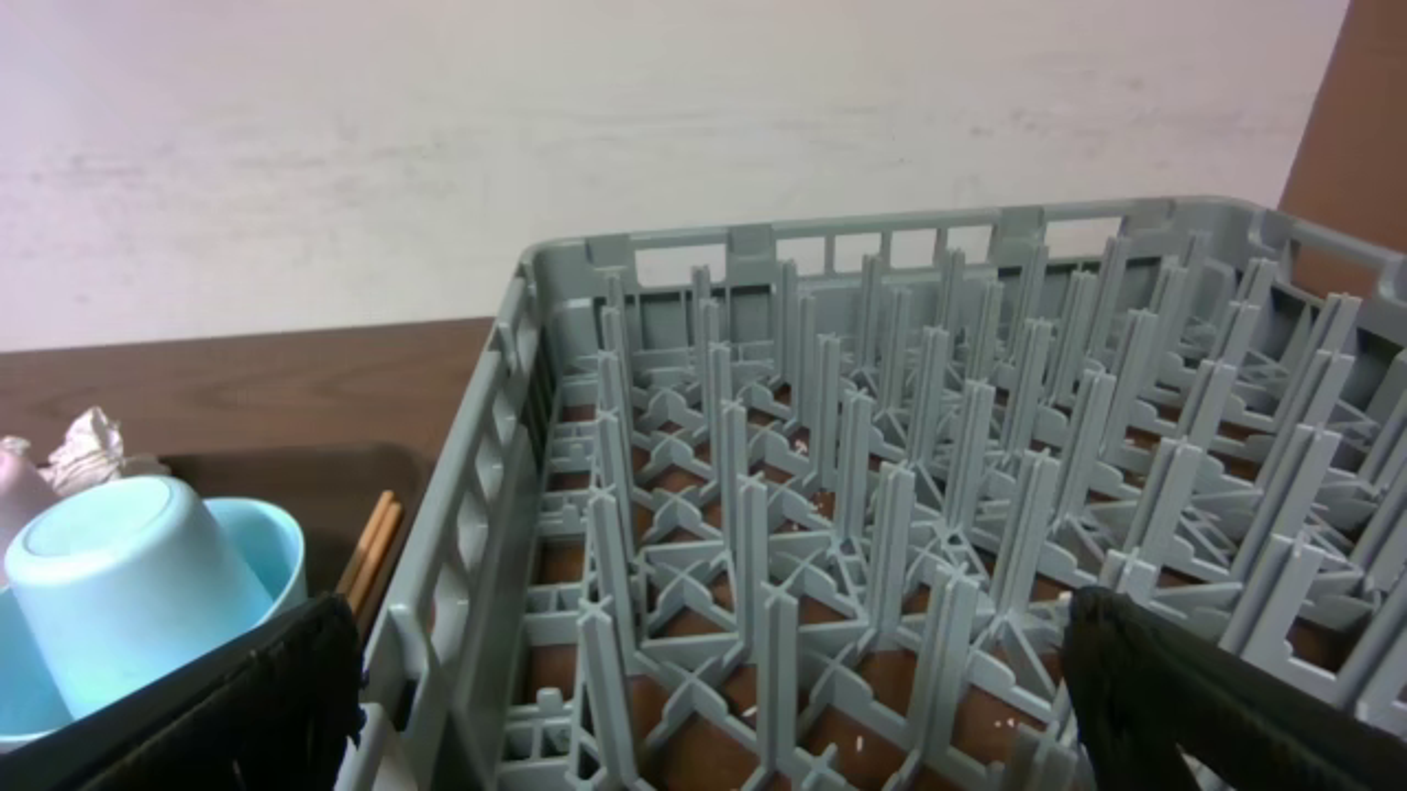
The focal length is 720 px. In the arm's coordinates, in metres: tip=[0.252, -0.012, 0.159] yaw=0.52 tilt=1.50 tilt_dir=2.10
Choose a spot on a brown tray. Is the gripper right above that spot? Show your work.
Brown tray: at (324, 482)
Where the gripper would land: below the image
Gap right in the image ≈ -0.231 m
Gap up in the image ≈ 0.269 m
Image right, in the arm's axes = (cos(yaw), sin(yaw)) = (cos(0.52), sin(0.52)) = (0.868, 0.497)
Image up, in the arm's axes = (-sin(yaw), cos(yaw)) = (-0.497, 0.868)
Move = gap right × image right + gap up × image up = -0.231 × (0.868, 0.497) + 0.269 × (-0.497, 0.868) = (-0.334, 0.119) m
Target = tip + move = (0.252, -0.012) + (-0.334, 0.119) = (-0.082, 0.107) m
Distance to move = √((-0.334)² + 0.119²) = 0.355 m
Lined up (within 0.02 m)? 0.355 ≥ 0.02, so no
